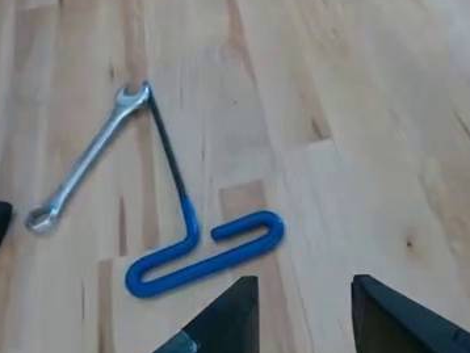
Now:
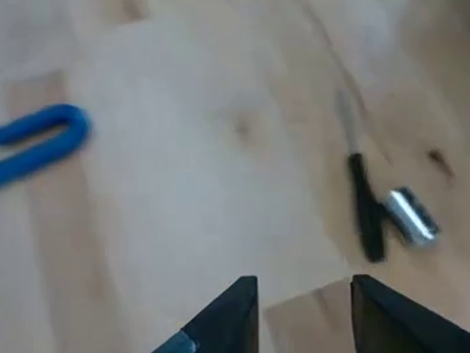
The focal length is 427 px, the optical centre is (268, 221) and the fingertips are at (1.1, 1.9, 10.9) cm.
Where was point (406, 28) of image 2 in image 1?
out of view
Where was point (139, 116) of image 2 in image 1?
[323, 224]
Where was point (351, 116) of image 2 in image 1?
out of view
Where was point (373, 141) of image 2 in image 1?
out of view
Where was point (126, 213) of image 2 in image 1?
[311, 307]
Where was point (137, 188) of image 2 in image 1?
[320, 286]
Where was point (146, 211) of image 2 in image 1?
[327, 308]
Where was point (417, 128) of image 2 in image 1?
out of view
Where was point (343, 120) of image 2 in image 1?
out of view
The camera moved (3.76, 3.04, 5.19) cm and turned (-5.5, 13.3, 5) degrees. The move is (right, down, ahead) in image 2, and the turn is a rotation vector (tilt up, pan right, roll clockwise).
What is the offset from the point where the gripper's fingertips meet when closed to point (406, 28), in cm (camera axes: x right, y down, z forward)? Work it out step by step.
In image 1: out of view, so can't triangulate
Depth by eye ≈ 25.6 cm
Right of the camera ≈ 8.4 cm
Down from the camera ≈ -11.7 cm
From the fingertips = (right, down, depth) - fingertips = (8.4, -11.7, 25.6) - (1.1, 1.9, 10.9) = (7.3, -13.6, 14.7) cm
Between the fingers? no
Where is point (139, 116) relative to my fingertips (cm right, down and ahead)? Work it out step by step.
In image 1: (323, 224)
Lens distortion: small
Without the rotation = (323, 224) rotated by (5.5, -13.3, -5) degrees = (222, 182)
Shift in x = 222 - 139 = 83 px
Pixels from centre = 222 - 268 = -46 px
Depth = (focal length × move right - pixels from centre × move ahead) / shift = (427 × 3.76 - (-46) × 5.19) / 83 = (1605.52 - (-238.74)) / 83 = 1844.26 / 83 = 22.2 cm
Right of the camera = (x - centre x) × depth / focal length = (139 - 268) × 22.2 / 427 = -6.7 cm
Down from the camera = (y - centre y) × depth / focal length = (116 - 221) × 22.2 / 427 = -5.5 cm
From the fingertips = (right, down, depth) - fingertips = (-6.7, -5.5, 22.2) - (1.1, 1.9, 10.9) = (-7.8, -7.4, 11.3) cm
Between the fingers? no
